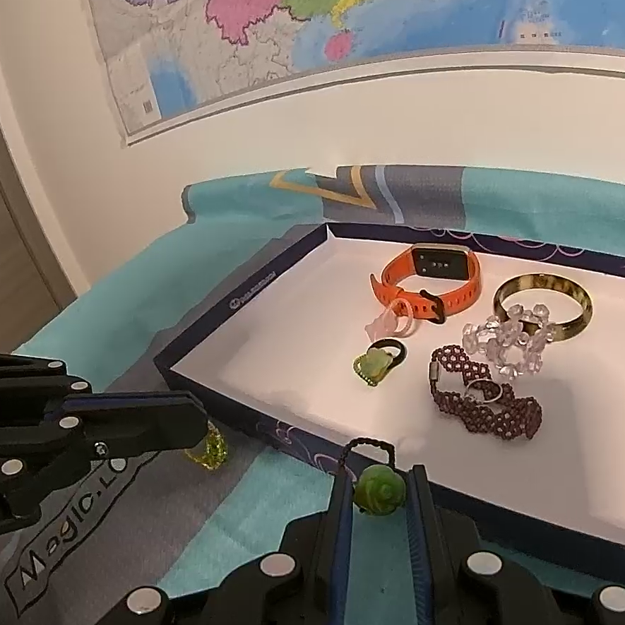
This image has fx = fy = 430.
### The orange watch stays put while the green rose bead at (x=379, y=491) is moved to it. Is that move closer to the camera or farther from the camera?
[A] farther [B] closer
A

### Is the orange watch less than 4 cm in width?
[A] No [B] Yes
A

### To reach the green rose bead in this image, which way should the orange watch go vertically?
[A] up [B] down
B

